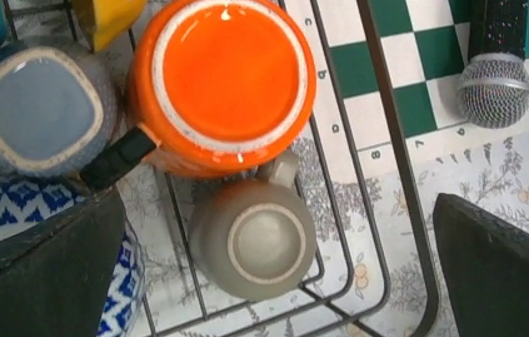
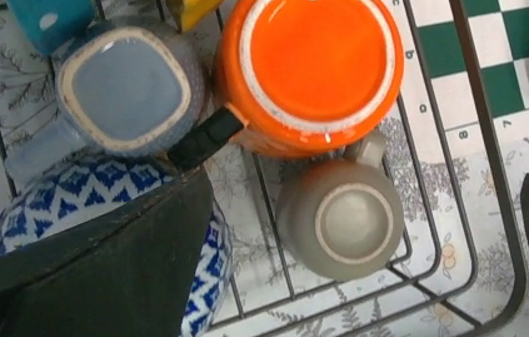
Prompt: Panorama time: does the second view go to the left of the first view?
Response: yes

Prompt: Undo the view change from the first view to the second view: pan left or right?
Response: right

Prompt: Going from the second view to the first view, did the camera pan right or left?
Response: right

